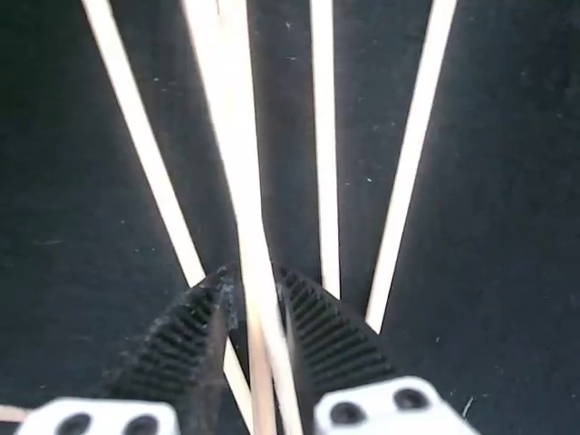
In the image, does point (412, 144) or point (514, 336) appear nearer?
point (412, 144)

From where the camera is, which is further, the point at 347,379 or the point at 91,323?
the point at 91,323

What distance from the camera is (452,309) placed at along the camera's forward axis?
0.159 m

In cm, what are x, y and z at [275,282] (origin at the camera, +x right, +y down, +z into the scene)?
(-0.3, 2.2, 12.6)

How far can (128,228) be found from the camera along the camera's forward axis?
0.415 ft

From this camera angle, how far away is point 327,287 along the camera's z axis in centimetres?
14.5

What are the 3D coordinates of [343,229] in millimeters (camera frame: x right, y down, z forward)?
(20, 6, 140)

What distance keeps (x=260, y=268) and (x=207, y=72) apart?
5.9cm

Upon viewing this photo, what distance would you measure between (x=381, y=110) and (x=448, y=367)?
0.108 metres

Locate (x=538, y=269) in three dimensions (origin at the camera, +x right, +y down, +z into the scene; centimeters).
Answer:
(9.9, 2.3, 16.0)

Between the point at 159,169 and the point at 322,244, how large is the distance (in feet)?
0.190

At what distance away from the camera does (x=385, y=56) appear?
12.5cm

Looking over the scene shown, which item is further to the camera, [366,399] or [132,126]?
[132,126]

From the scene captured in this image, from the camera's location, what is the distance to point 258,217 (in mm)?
129

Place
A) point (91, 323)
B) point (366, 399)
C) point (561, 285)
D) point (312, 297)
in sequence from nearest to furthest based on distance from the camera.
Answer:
point (366, 399)
point (312, 297)
point (91, 323)
point (561, 285)

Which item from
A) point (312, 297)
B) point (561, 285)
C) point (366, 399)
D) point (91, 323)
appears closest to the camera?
point (366, 399)

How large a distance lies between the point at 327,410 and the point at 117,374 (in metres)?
0.043

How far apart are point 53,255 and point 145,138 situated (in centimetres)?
4.6

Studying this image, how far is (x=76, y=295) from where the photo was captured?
0.130 meters

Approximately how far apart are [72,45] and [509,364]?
196 millimetres

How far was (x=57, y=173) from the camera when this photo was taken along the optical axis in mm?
118

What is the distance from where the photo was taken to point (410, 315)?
0.511ft

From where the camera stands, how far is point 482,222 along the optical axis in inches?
5.87
